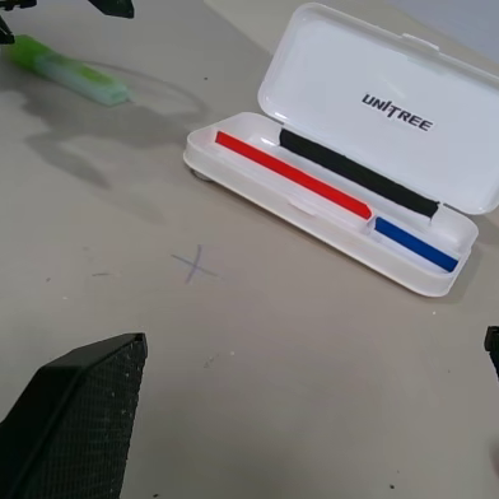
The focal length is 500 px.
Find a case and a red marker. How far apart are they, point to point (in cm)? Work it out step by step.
Case: pixel (444, 127), depth ≈ 31.8 cm
Red marker: pixel (294, 175), depth ≈ 33.2 cm
Gap in the image plane ≈ 9.9 cm
Depth gap = 33.2 − 31.8 = 1.4 cm
Straight-line distance = √(gap in the image plane² + depth gap²) = √(9.9² + 1.4²) = 10.0 cm
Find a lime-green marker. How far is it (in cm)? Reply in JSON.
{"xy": [28, 54], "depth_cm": 37.0}
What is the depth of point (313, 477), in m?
0.195
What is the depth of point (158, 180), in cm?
32.6
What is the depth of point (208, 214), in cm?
31.1
